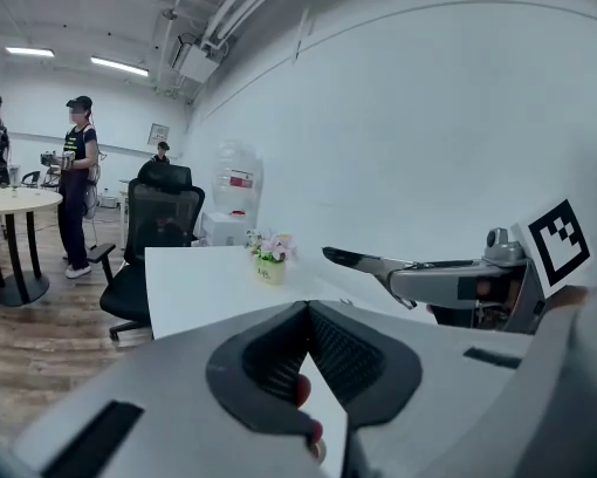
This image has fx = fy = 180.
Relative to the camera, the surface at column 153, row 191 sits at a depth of 94 cm.
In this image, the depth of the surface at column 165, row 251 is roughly 64 cm.
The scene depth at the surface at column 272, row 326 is 8 cm.
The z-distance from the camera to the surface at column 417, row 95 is 46 cm.
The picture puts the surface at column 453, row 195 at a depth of 43 cm.
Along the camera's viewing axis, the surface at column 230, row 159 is 102 cm out.
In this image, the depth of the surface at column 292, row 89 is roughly 95 cm.
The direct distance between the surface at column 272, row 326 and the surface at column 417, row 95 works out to 83 cm.
